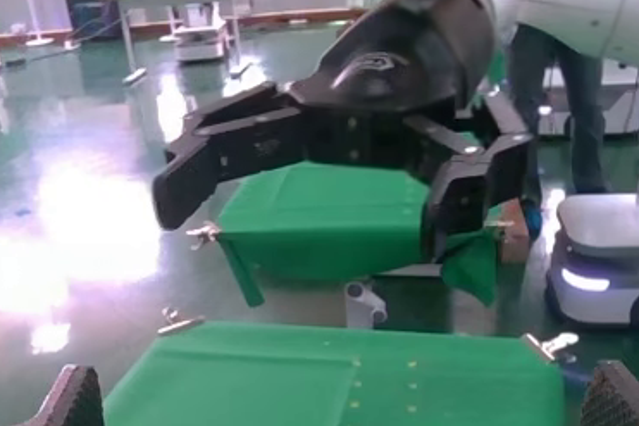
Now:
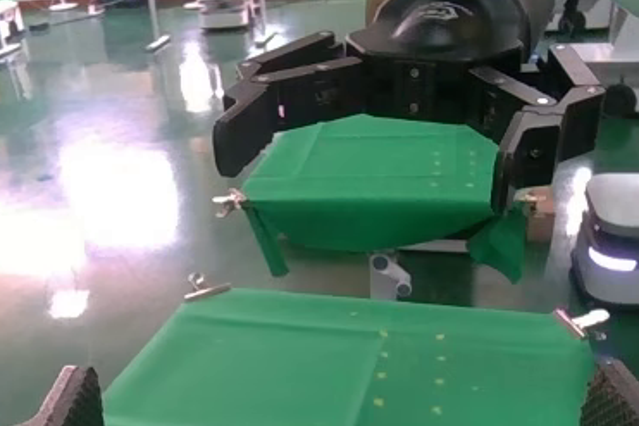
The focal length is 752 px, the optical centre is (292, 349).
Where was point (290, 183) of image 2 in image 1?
[264, 214]
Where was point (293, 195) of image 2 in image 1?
[268, 226]
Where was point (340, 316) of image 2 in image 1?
[313, 346]
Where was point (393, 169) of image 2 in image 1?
[365, 198]
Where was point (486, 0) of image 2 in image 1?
[422, 50]
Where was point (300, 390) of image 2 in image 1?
[274, 422]
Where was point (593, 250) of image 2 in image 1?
[566, 271]
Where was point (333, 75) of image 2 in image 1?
[272, 126]
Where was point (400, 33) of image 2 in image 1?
[339, 84]
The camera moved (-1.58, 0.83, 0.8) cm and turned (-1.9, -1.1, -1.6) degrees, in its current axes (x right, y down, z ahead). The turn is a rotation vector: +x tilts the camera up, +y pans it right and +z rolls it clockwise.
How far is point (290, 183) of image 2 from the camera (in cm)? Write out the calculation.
In image 1: (264, 214)
Lens distortion: small
Without the rotation = (264, 214) rotated by (1.9, 1.1, 1.6) degrees = (282, 188)
Shift in x = 282 - 290 = -8 px, too small to triangulate
Estimated depth ~ 149.3 cm
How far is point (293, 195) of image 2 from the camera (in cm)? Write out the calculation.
In image 1: (268, 226)
Lens distortion: small
Without the rotation = (268, 226) rotated by (1.9, 1.1, 1.6) degrees = (286, 200)
Shift in x = 286 - 293 = -7 px, too small to triangulate
Estimated depth ~ 145.0 cm
